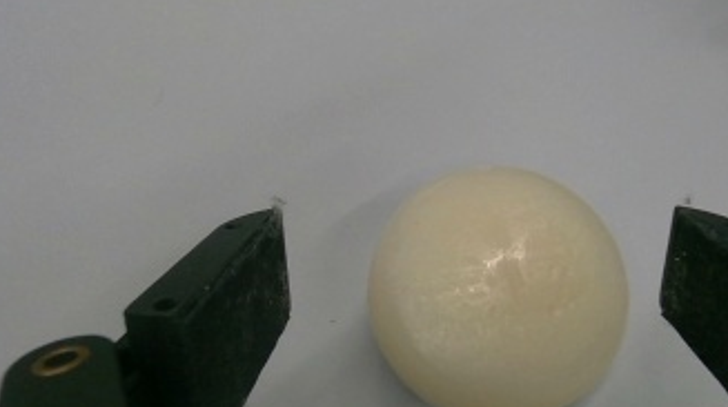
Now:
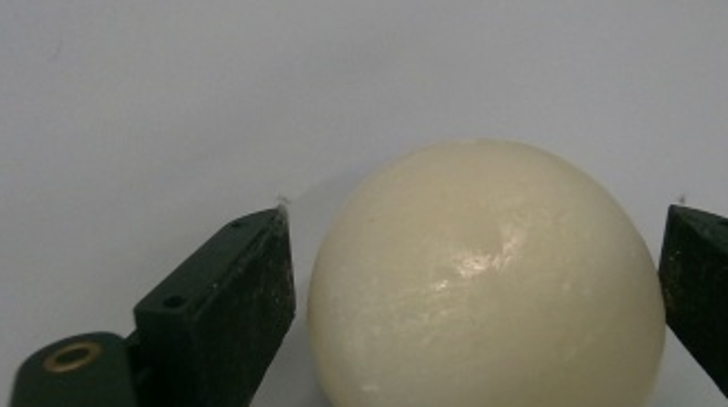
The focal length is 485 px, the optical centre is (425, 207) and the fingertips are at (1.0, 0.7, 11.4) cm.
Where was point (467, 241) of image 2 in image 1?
[485, 238]
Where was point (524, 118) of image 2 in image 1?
[527, 151]
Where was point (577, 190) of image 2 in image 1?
[567, 204]
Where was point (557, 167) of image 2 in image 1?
[551, 187]
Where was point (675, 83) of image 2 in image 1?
[653, 122]
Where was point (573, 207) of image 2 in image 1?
[563, 216]
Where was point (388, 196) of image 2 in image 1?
[426, 206]
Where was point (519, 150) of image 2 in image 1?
[522, 174]
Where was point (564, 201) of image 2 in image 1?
[556, 211]
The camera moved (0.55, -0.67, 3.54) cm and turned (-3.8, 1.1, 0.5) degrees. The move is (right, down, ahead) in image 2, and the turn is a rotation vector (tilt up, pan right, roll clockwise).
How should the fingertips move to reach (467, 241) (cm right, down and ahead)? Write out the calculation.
Same point in image 1: (485, 238)
Lens distortion: small
With the camera's turn undone = (485, 238) rotated by (3.8, -1.1, -0.5) degrees = (476, 205)
Disparity in y = 205 − 241 = -36 px
Pixels from centre = 205 − 207 = -2 px
Depth = (focal length × move down − pixels from centre × move ahead) ÷ disparity = (485 × (-0.67) − (-2) × 3.54) ÷ (-36) = (-324.95 − (-7.08)) ÷ (-36) = -317.87 ÷ (-36) = 8.8 cm
Right of the camera = (x − centre x) × depth ÷ focal length = (467 − 425) × 8.8 ÷ 485 = 0.8 cm
Down from the camera = (y − centre y) × depth ÷ focal length = (241 − 207) × 8.8 ÷ 485 = 0.6 cm
From the fingertips = (right, down, depth) − fingertips = (0.8, 0.6, 8.8) − (1.0, 0.7, 11.4) = (-0.2, -0.1, -2.6) cm
Between the fingers? yes
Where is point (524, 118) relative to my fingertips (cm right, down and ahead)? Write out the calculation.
Same point in image 1: (527, 151)
Lens distortion: small
With the camera's turn undone = (527, 151) rotated by (3.8, -1.1, -0.5) degrees = (518, 118)
Disparity in x = 518 − 524 = -6 px, too small to triangulate
Depth by eye ≈ 14.7 cm
Right of the camera = (x − centre x) × depth ÷ focal length = (524 − 425) × 14.7 ÷ 485 = 3.0 cm
Down from the camera = (y − centre y) × depth ÷ focal length = (118 − 207) × 14.7 ÷ 485 = -2.7 cm
From the fingertips = (right, down, depth) − fingertips = (3.0, -2.7, 14.7) − (1.0, 0.7, 11.4) = (2.0, -3.4, 3.3) cm
Between the fingers? no
